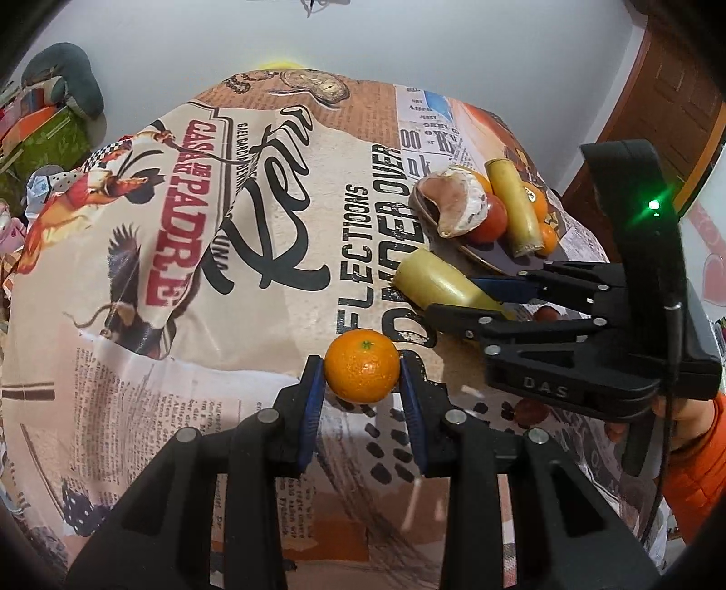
Can you tell me if the dark red grape @ <547, 313> is right or left of the small orange mandarin @ <362, 366> in this shot?
Answer: Right.
relative to the camera, is the small orange mandarin @ <362, 366> farther or closer than the dark red grape @ <547, 313>?
Answer: Closer.
Is the small orange mandarin @ <362, 366> less than 1 cm in width? Return a boolean.
Answer: False
